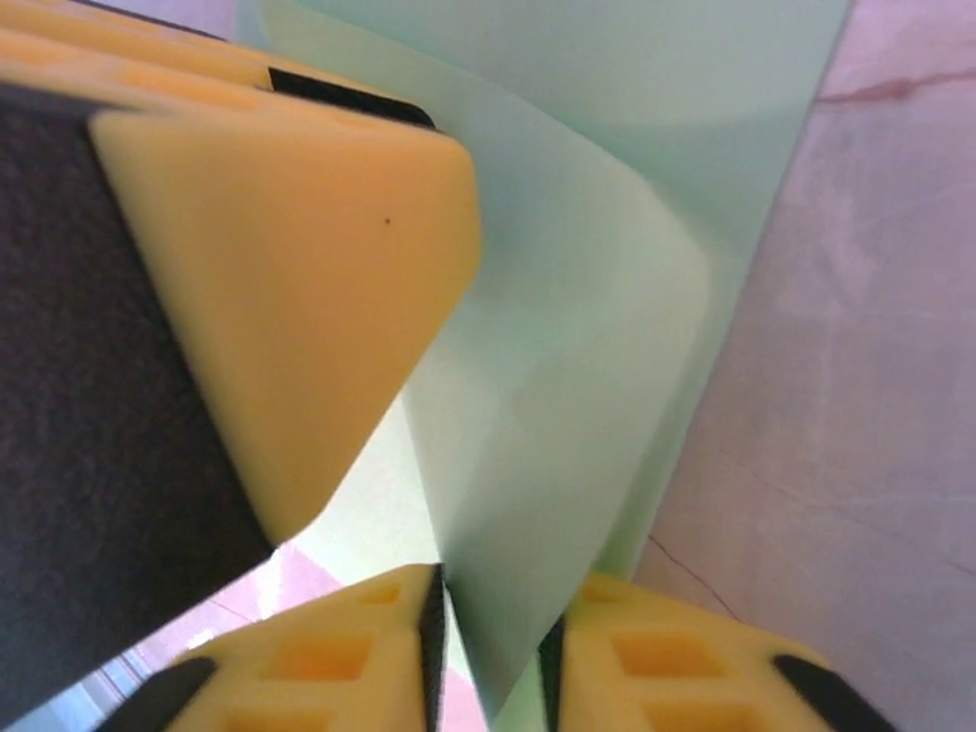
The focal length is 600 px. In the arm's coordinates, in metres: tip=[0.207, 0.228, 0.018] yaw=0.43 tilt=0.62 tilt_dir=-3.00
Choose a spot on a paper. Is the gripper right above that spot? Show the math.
Paper: at (551, 400)
Where the gripper would land: (490, 594)
Gap right in the picture ~ 0.007 m
Gap up in the picture ~ 0.031 m
Picture right, in the arm's axes = (cos(yaw), sin(yaw)) = (cos(0.43), sin(0.43)) = (0.909, 0.417)
Picture up, in the arm's axes = (-sin(yaw), cos(yaw)) = (-0.417, 0.909)
Move = gap right * picture right + gap up * picture up = 0.007 * (0.909, 0.417) + 0.031 * (-0.417, 0.909) = (-0.007, 0.031) m
Target = tip + move = (0.207, 0.228) + (-0.007, 0.031) = (0.200, 0.259) m
Length of the move = sqrt((-0.007)**2 + 0.031**2) = 0.032 m
Lined up (within 0.02 m)? 0.032 >= 0.02, so no
